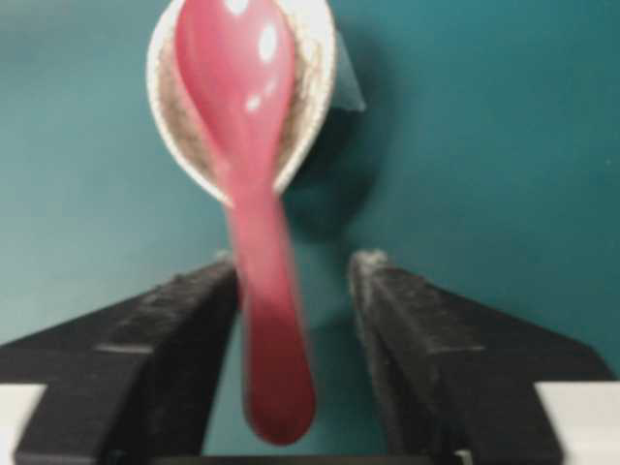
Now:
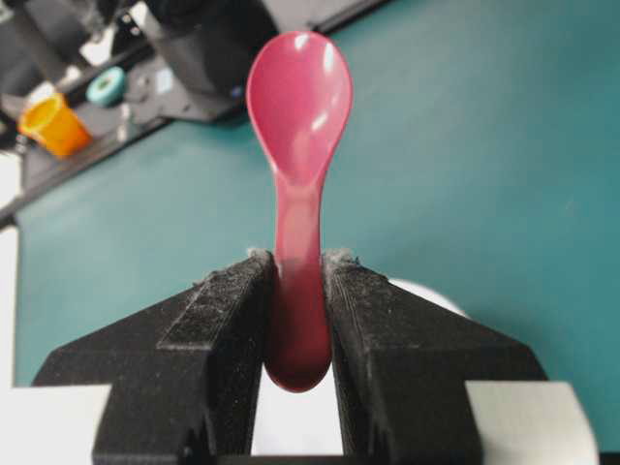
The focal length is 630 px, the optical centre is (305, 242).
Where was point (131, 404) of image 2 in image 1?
on the gripper
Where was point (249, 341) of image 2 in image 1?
on the gripper
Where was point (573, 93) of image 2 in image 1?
out of view
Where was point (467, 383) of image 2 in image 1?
on the gripper
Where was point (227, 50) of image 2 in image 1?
out of view
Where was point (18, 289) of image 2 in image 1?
out of view
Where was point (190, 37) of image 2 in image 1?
out of view
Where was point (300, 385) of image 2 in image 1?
moved
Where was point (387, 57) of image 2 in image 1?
out of view
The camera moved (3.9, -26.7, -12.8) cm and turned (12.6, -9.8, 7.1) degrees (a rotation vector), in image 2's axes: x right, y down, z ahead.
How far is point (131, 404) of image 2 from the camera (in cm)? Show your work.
In image 1: it moves with the camera, so can't triangulate
Depth by eye ~ 7.6 cm
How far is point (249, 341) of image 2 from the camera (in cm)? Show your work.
In image 1: it moves with the camera, so can't triangulate
Depth by eye ~ 12.8 cm
